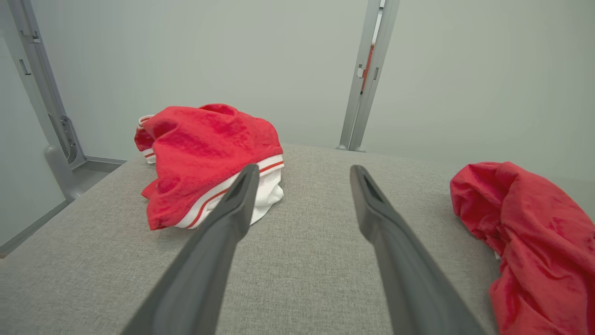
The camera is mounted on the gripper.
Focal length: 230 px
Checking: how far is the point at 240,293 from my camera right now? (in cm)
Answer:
19.7 cm
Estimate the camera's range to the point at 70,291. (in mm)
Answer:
184 mm
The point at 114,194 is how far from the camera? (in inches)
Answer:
11.7 in
